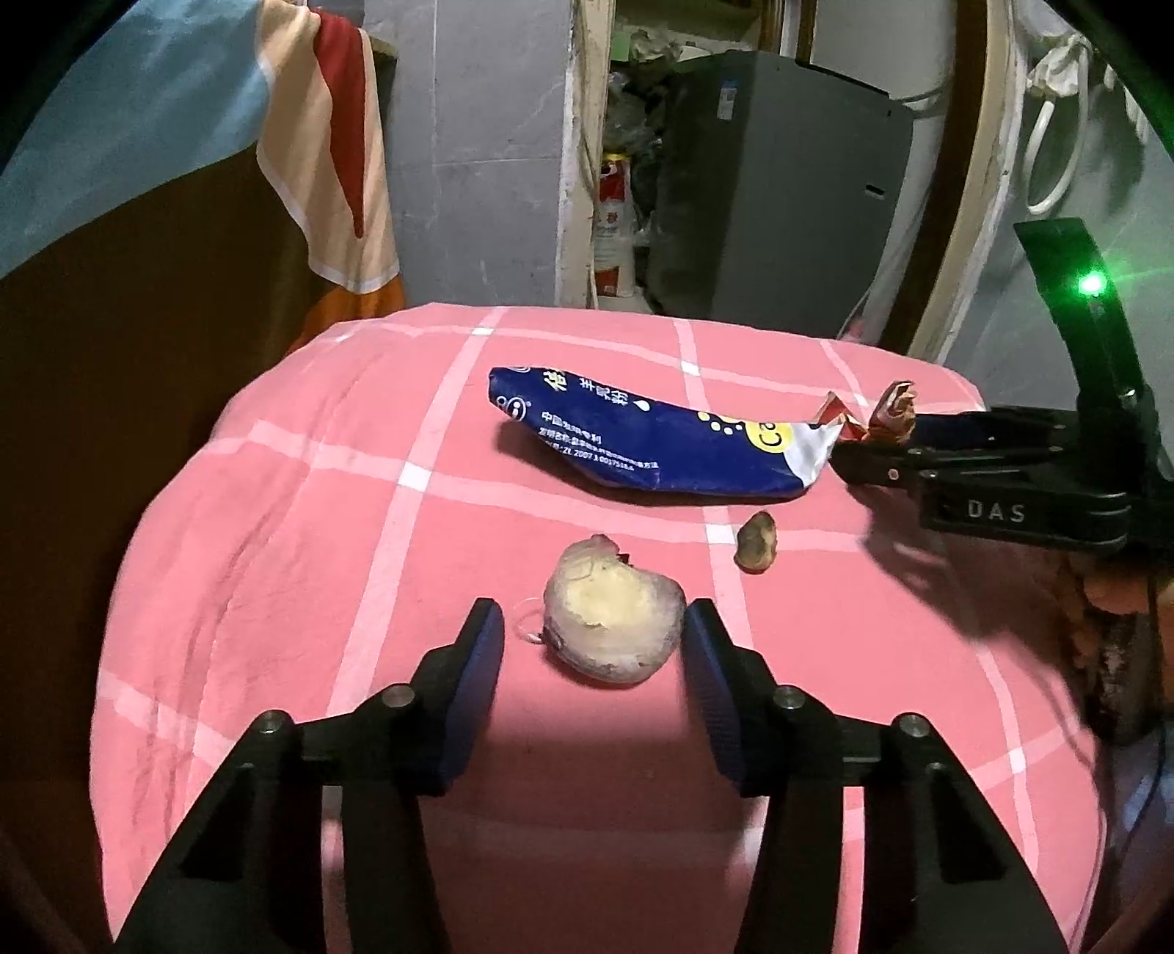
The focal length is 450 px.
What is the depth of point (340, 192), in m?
0.26
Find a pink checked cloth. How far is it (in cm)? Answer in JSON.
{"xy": [309, 514], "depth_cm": 12.2}
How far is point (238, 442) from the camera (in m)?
0.13
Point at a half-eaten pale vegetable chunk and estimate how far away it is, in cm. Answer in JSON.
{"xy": [613, 630], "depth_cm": 10.6}
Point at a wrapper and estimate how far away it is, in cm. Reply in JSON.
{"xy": [892, 408], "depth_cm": 15.6}
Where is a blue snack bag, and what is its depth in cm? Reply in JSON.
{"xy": [654, 441], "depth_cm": 16.2}
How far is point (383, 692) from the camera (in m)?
0.07
